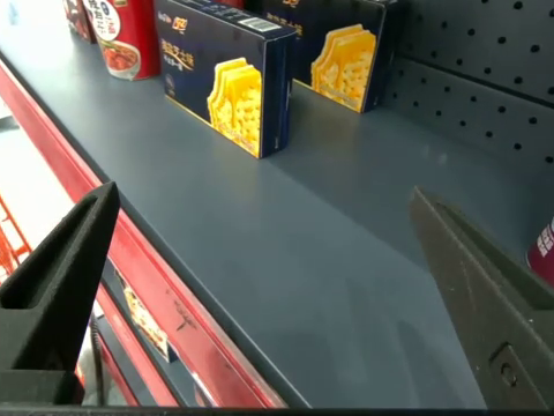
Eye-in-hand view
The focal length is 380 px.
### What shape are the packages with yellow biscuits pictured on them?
Rectangular boxes

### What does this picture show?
A gripper's two dark jaws reach over a grey store shelf with a red front edge, holding dark blue boxes with yellow biscuits pictured on them and a red container.

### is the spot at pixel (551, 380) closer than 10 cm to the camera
yes

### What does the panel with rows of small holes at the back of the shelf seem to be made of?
It seems to be made of painted metal.

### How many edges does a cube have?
Twelve edges

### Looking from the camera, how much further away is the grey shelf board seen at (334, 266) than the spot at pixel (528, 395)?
That's about 19.0 cm.

